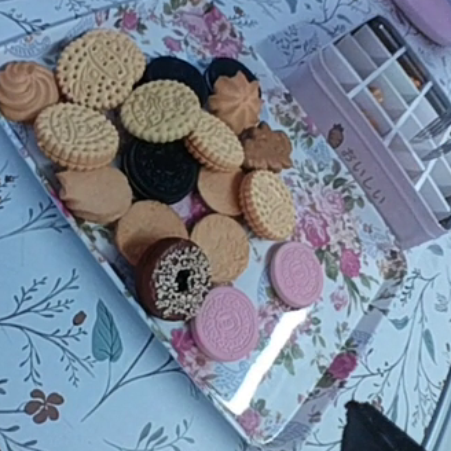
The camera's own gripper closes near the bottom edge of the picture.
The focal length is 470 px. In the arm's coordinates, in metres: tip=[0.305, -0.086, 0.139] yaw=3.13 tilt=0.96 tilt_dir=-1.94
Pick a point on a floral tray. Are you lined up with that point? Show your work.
Floral tray: pixel (274, 393)
Going straight down, the gripper lands at: (44, 410)
Offset right in the picture ≈ 0.138 m
Offset up in the picture ≈ 0.009 m
Picture right, in the arm's axes = (cos(yaw), sin(yaw)) = (cos(3.13), sin(3.13)) = (-1.000, 0.012)
Picture up, in the arm's axes = (-sin(yaw), cos(yaw)) = (-0.012, -1.000)
Move = offset right × picture right + offset up × picture up = 0.138 × (-1.000, 0.012) + 0.009 × (-0.012, -1.000) = (-0.138, -0.007) m
Goal = tip + move = (0.305, -0.086) + (-0.138, -0.007) = (0.167, -0.093) m
Length of the move = √((-0.138)² + (-0.007)²) = 0.138 m
Lined up (within 0.02 m)? 0.138 ≥ 0.02, so no
